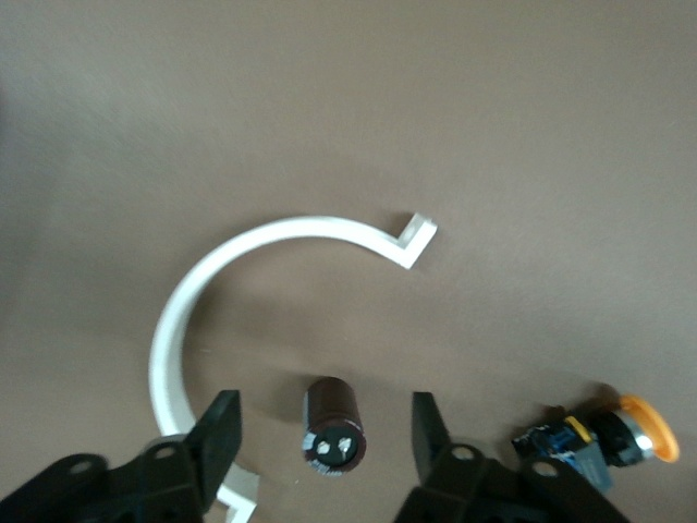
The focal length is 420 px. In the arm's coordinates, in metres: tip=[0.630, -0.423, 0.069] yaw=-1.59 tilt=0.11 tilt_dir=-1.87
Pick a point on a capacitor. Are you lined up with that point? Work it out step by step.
Capacitor: at (333, 425)
Where the gripper would land: (319, 363)
Error right in the image ≈ 0.004 m
Error up in the image ≈ -0.014 m
Image right, in the arm's axes = (cos(yaw), sin(yaw)) = (cos(-1.59), sin(-1.59)) = (-0.019, -1.000)
Image up, in the arm's axes = (-sin(yaw), cos(yaw)) = (1.000, -0.019)
Move = error right · image right + error up · image up = 0.004 · (-0.019, -1.000) + (-0.014) · (1.000, -0.019) = (-0.014, -0.004) m
Goal = tip + move = (0.630, -0.423) + (-0.014, -0.004) = (0.616, -0.427) m
Length of the move = √((-0.014)² + (-0.004)²) = 0.015 m
Lined up (within 0.02 m)? 0.015 < 0.02, so yes
